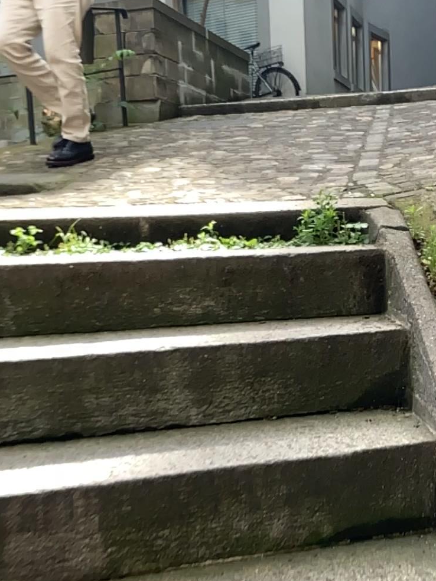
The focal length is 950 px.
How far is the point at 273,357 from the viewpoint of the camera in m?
2.06

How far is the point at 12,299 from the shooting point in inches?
87.5

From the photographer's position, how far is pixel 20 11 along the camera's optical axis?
15.1ft

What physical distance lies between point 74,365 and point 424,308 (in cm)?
78

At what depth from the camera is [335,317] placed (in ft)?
7.69

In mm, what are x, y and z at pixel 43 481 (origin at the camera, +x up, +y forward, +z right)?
(-327, 1634, -298)

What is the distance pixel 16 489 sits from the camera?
5.28ft

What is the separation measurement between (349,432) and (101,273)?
752 millimetres

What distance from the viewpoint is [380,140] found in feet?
13.4

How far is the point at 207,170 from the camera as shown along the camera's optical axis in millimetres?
3784

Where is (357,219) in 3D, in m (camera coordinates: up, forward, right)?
(0.21, 2.81, 0.42)

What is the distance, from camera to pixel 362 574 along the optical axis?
1579 mm

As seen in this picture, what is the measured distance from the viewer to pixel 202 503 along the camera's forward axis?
169cm

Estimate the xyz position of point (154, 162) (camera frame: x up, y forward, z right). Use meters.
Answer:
(0.55, 4.14, -0.27)
